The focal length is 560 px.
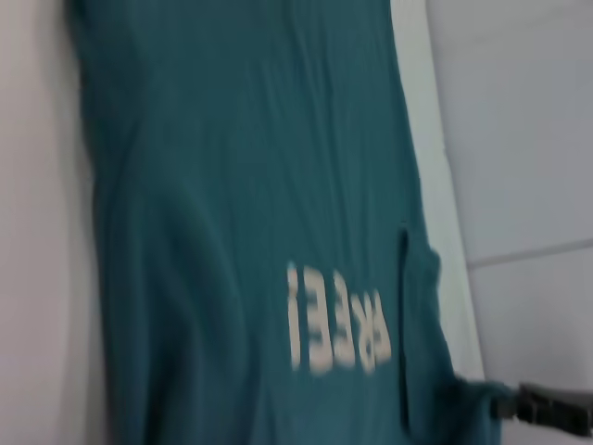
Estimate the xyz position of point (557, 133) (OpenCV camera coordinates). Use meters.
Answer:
(0.430, -0.152, 0.920)

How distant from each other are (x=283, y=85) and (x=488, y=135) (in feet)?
2.282

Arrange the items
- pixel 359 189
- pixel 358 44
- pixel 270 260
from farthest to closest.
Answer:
pixel 358 44 > pixel 359 189 > pixel 270 260

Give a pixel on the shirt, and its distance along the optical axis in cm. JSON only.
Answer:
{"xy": [240, 214], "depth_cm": 28.0}

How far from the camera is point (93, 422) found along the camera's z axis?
0.181 meters

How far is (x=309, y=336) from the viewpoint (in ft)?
1.071

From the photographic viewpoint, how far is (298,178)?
35.7 cm

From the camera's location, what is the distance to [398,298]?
508 millimetres

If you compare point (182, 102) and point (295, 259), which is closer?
point (182, 102)

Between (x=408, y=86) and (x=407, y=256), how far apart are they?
1.018 feet

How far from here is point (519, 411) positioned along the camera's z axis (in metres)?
0.530

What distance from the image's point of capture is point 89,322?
0.187 m

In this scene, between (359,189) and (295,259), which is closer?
(295,259)

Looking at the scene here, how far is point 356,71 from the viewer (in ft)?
1.720

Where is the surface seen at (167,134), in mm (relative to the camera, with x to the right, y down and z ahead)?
(-49, -36, 223)

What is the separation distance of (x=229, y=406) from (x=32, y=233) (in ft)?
0.347

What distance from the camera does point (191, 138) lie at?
0.803ft

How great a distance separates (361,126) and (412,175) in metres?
0.113
